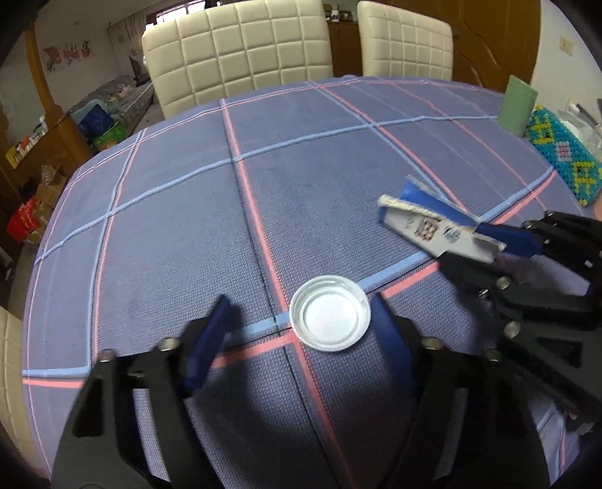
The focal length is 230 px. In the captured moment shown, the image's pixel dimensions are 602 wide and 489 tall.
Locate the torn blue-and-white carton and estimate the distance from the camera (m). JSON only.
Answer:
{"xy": [432, 225], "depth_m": 0.122}

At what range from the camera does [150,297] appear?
5.15 inches

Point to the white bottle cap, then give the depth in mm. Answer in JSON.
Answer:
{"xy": [330, 318], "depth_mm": 116}

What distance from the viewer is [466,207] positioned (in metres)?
0.159

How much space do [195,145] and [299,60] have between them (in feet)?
1.152

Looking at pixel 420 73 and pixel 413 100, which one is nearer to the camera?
pixel 413 100

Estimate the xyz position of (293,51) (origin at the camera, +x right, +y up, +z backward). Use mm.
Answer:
(-14, 414, -378)

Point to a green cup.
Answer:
(518, 105)

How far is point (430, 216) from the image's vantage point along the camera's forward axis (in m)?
0.120

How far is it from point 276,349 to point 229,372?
29 millimetres

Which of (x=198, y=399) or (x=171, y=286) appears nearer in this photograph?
(x=198, y=399)

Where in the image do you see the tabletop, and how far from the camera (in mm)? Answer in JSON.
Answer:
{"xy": [169, 211], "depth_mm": 176}

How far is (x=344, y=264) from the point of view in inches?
5.44

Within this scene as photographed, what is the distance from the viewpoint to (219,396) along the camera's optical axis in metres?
0.096

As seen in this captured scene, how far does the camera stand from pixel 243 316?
0.401ft

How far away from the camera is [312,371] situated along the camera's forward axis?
0.103 meters

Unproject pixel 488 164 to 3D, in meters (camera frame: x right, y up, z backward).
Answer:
(0.224, 0.091, -0.195)

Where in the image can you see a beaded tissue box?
[560, 158]

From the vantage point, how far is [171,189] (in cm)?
19.3

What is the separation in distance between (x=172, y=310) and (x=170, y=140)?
244 mm

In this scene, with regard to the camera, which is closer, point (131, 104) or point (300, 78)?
point (300, 78)

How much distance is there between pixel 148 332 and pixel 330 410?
0.117m
